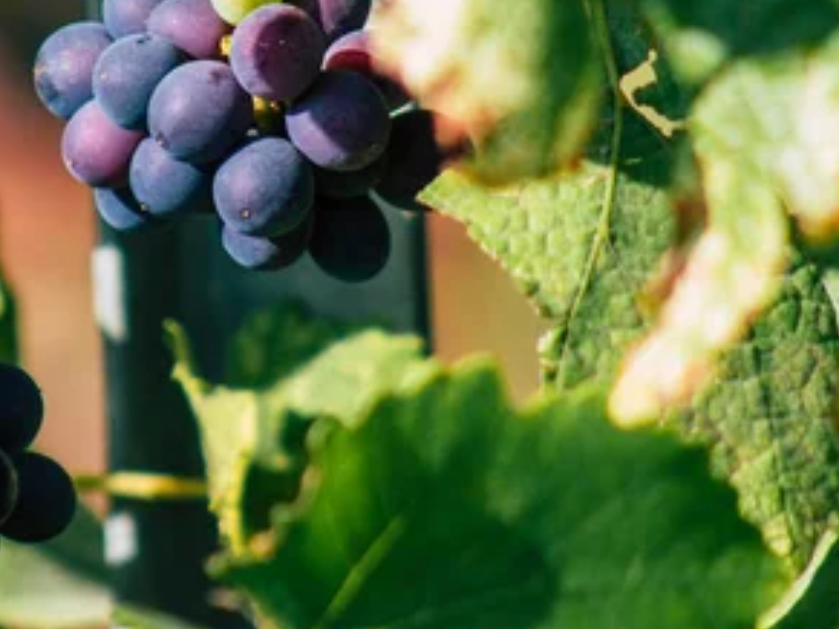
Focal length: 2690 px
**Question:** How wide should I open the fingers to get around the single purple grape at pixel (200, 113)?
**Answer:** 15 mm

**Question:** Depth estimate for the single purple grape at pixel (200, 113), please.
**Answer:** 396 mm

